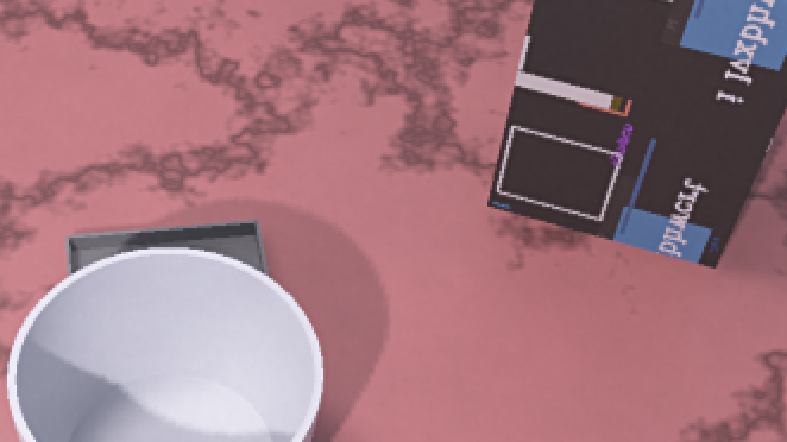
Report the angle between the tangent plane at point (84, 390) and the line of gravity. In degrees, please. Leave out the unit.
20

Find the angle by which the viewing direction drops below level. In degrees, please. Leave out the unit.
49

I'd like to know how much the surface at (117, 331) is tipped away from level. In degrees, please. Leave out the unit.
77

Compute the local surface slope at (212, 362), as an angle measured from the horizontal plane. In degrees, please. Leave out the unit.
71

